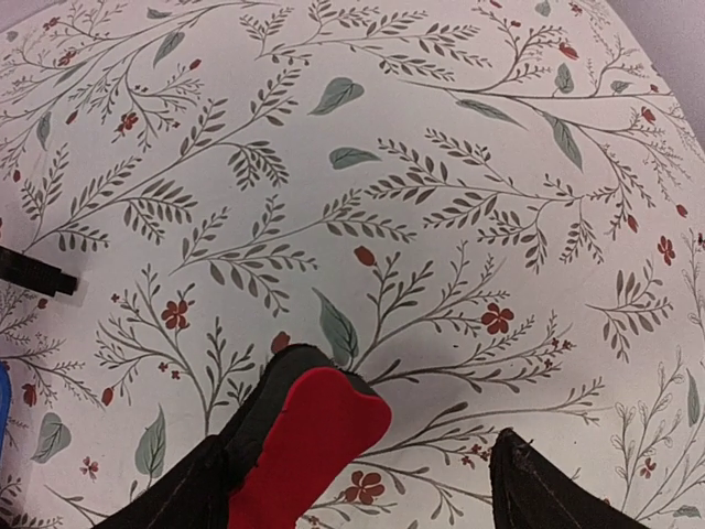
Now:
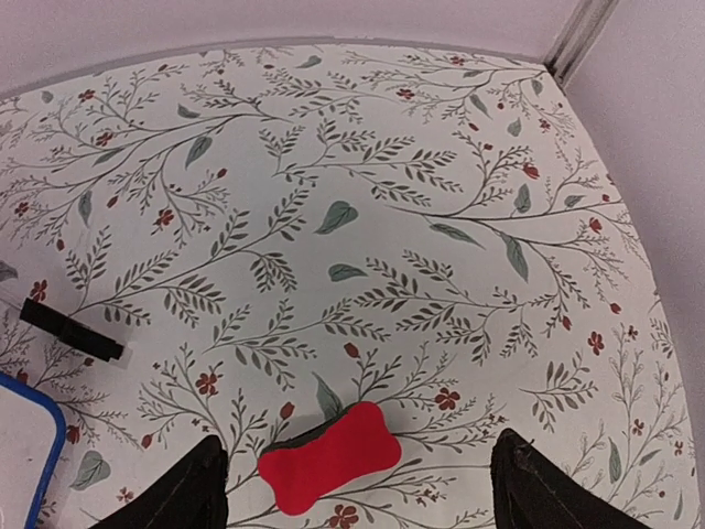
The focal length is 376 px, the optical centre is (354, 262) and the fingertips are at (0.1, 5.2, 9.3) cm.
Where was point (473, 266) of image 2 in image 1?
[515, 148]
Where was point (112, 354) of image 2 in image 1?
[59, 287]
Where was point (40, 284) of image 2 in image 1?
out of view
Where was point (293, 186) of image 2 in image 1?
[281, 67]
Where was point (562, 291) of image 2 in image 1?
[623, 185]
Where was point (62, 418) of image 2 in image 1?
[8, 382]
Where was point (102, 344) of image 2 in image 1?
[45, 275]
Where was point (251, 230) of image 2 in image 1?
[229, 119]
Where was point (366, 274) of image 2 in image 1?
[379, 159]
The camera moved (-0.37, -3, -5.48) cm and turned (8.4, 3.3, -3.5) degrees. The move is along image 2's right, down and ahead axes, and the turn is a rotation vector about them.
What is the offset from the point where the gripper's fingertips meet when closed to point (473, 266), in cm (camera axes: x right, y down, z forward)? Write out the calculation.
Same point in image 1: (515, 148)
Lens distortion: too large to triangulate
Estimated depth ≈ 24.4 cm
Right of the camera ≈ 8.0 cm
Down from the camera ≈ 0.3 cm
From the fingertips = (right, down, depth) − fingertips = (8.0, 0.3, 24.4) − (0.1, 5.2, 9.3) = (7.9, -4.9, 15.1) cm
Would closing now pinch that exact spot? no
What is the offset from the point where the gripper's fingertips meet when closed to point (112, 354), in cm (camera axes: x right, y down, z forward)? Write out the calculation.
Same point in image 1: (59, 287)
Lens distortion: too large to triangulate
Estimated depth ≈ 17.7 cm
Right of the camera ≈ -13.6 cm
Down from the camera ≈ 5.2 cm
From the fingertips = (right, down, depth) − fingertips = (-13.6, 5.2, 17.7) − (0.1, 5.2, 9.3) = (-13.7, 0.0, 8.4) cm
Would closing now pinch that exact spot? no
